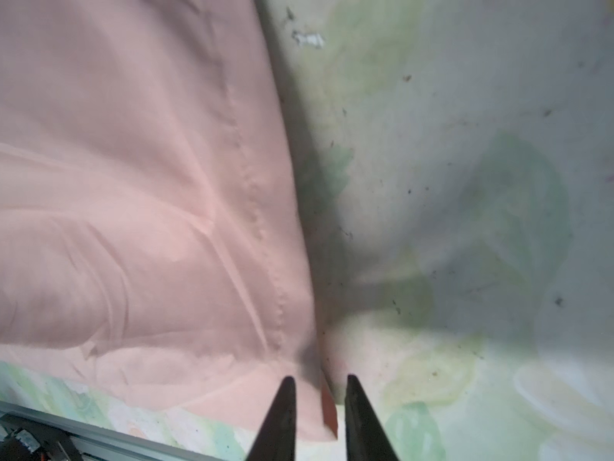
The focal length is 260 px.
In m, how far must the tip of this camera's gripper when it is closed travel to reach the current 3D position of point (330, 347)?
0.034

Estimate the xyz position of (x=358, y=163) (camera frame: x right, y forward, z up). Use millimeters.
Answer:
(19, 95, 23)

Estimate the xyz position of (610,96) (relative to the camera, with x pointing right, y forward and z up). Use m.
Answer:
(0.079, 0.066, 0.033)

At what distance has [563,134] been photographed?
7.1cm

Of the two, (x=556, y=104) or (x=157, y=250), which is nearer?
(x=556, y=104)

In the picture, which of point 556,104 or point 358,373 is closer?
point 556,104

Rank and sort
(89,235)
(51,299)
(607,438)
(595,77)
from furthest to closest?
1. (51,299)
2. (89,235)
3. (607,438)
4. (595,77)

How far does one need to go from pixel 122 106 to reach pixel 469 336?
156 mm

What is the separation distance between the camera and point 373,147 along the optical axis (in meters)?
0.092

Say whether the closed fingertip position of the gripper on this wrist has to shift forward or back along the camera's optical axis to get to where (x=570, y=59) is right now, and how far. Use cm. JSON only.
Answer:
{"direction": "back", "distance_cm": 2.6}

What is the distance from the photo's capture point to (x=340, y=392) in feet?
0.433

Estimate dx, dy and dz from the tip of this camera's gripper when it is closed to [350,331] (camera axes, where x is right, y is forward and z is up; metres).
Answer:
(0.018, 0.026, 0.009)

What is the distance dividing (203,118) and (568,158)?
116mm

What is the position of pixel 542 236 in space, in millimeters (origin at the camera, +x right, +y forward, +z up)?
(75, 80, -2)

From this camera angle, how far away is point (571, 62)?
67 mm

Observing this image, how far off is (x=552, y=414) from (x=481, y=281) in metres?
0.058

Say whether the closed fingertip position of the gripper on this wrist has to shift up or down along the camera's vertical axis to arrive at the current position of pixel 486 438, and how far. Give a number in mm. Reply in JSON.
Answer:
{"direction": "down", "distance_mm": 31}

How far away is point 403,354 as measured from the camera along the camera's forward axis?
0.111m

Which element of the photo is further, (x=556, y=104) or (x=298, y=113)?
(x=298, y=113)

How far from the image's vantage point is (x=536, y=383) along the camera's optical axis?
0.093 meters

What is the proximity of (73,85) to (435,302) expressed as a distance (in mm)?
162

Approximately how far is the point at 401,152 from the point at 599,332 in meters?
0.085

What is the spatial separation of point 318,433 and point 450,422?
0.203ft

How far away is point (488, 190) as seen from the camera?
82mm

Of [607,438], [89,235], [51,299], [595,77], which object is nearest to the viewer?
[595,77]

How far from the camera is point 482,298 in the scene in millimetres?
92

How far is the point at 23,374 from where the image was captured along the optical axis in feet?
1.085
